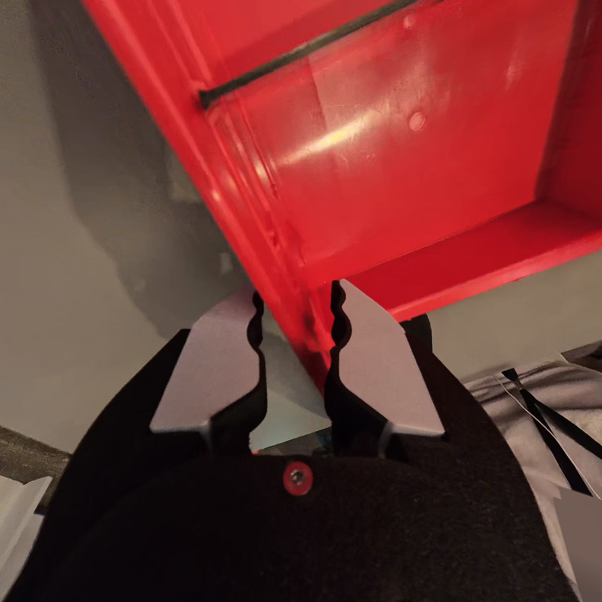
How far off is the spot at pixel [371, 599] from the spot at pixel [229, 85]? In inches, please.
4.4 in.
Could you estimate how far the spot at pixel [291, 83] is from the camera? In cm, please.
12.9 cm.
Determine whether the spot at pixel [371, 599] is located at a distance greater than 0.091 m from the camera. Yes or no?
No.
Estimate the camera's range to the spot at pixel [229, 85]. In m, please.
0.070 m.
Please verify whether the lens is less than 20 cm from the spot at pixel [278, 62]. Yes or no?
Yes.
